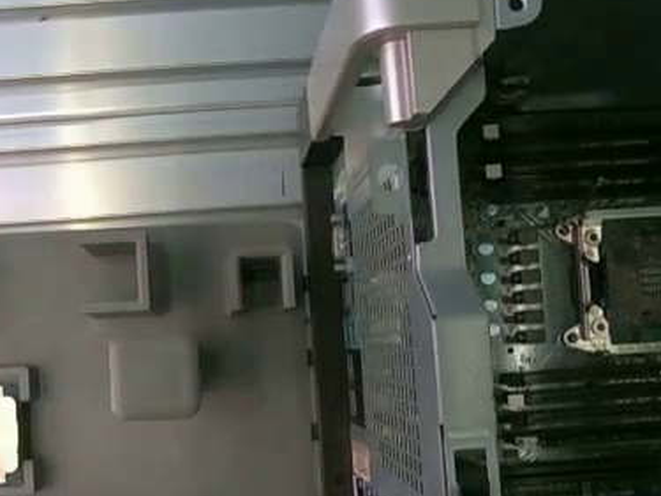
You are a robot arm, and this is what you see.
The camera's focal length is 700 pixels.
Question: The spot at (589, 52) and the spot at (630, 244): which is further from the camera?
Answer: The spot at (630, 244)

Question: need distance the spot at (14, 198) to the spot at (332, 355)
Roughly is fine.
Answer: Approximately 19cm

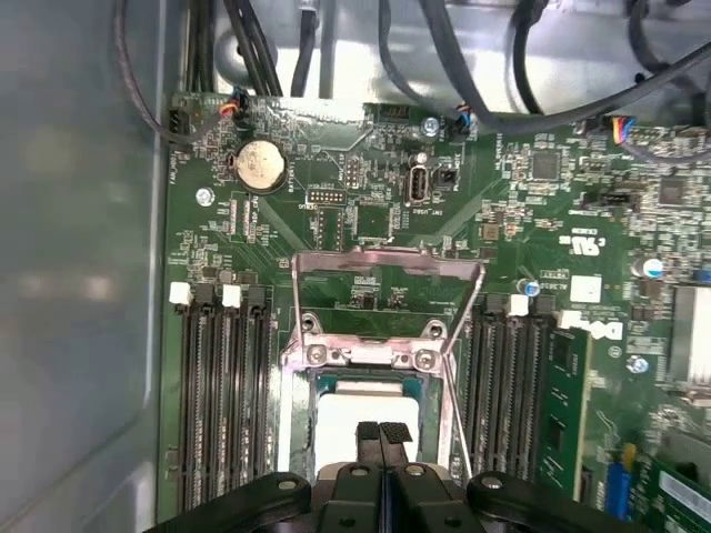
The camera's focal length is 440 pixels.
Question: The spot at (487, 414) and the spot at (89, 240): which is further from the camera?
Answer: The spot at (487, 414)

Question: need distance the spot at (323, 414) to the spot at (677, 227)
Roughly is fine.
Answer: Approximately 18cm

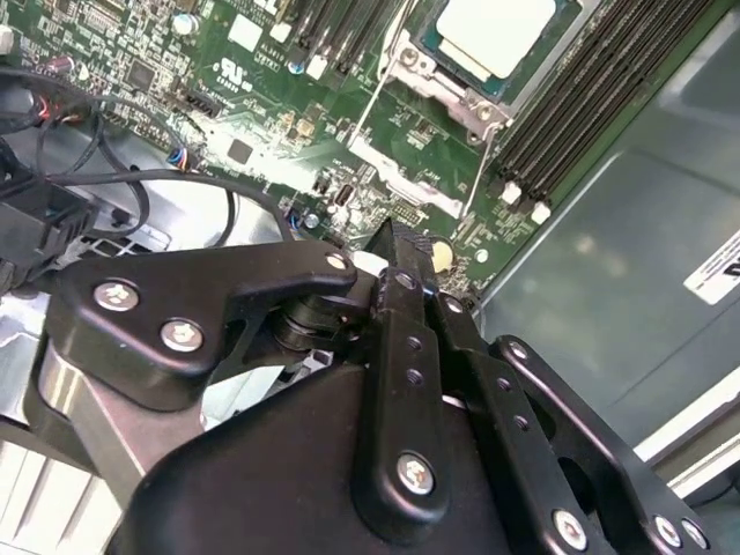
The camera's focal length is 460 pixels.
Question: The spot at (283, 357) and the spot at (377, 487): which is further from the camera?
Answer: The spot at (283, 357)

Question: need distance the spot at (406, 45) to the spot at (81, 57)
Roughly is fine.
Answer: Approximately 16cm

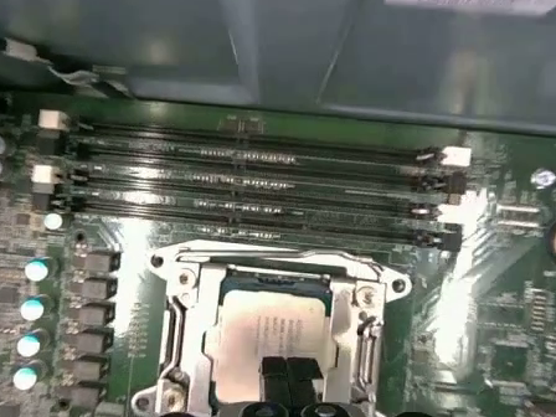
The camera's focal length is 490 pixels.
Question: The spot at (546, 20) and the spot at (511, 191): which is further from the camera?
Answer: The spot at (511, 191)

Question: need distance the spot at (511, 191) to the spot at (26, 87)
Roughly is fine.
Answer: Approximately 20cm

